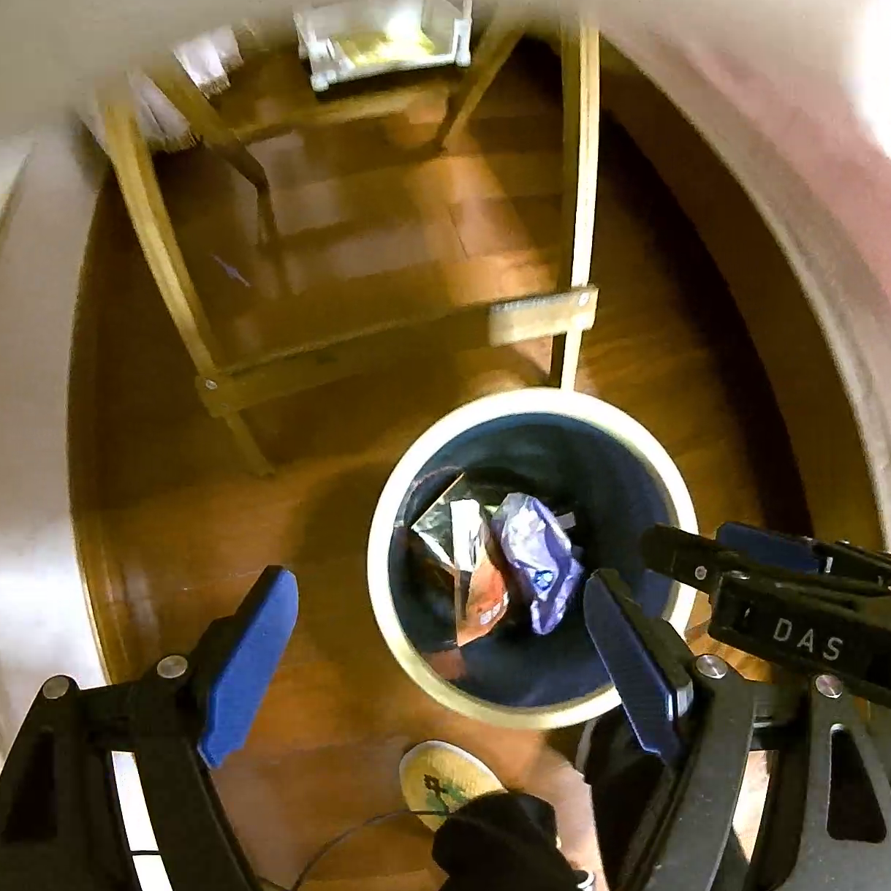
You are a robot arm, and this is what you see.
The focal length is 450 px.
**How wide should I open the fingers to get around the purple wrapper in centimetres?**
5.7

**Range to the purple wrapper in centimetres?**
39.9

